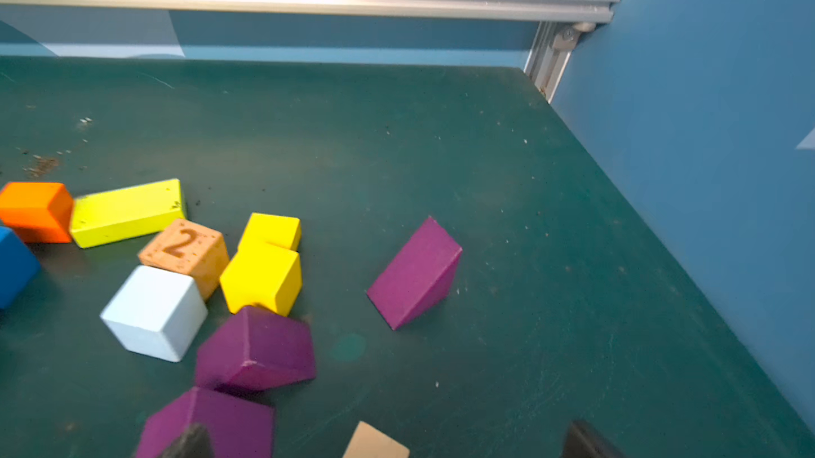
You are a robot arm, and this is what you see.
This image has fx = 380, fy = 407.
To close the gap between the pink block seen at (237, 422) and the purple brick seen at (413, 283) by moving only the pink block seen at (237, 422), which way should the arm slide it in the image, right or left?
right
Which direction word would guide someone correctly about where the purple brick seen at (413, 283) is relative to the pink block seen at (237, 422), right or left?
right
